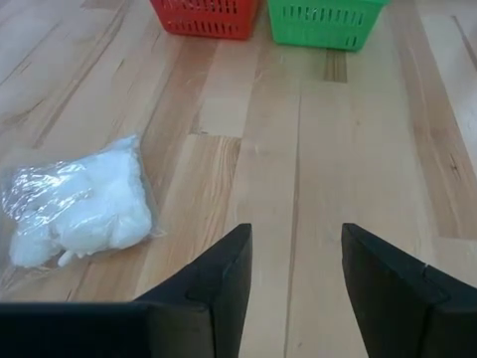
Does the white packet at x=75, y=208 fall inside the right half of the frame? no
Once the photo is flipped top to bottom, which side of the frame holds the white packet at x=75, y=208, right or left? left
